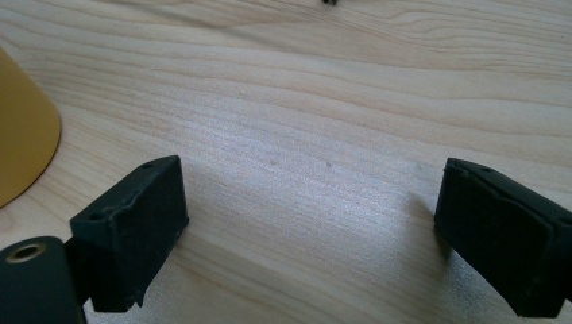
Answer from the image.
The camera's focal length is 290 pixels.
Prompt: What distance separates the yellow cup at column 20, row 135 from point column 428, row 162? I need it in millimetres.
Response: 141 millimeters

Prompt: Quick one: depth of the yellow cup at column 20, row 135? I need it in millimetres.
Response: 96 millimeters

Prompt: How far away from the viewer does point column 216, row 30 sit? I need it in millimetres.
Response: 140 millimeters

